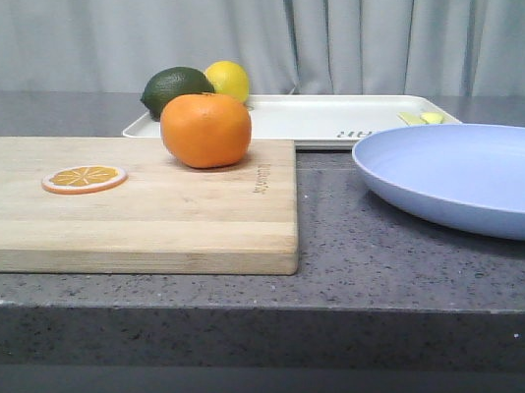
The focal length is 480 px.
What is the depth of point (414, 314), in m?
0.245
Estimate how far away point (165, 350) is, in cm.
25.6
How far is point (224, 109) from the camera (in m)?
0.373
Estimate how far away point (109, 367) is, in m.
0.286
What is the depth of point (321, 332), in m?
0.250
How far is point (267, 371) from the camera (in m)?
0.286
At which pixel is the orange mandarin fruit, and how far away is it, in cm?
(197, 130), 36.7 cm
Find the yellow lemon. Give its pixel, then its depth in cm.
(226, 78), 64.4 cm
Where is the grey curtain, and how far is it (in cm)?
(283, 44), 79.4 cm
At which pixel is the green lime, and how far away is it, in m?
(167, 84), 0.588 m
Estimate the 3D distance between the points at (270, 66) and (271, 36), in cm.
5.3
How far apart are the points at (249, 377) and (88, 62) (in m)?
0.728
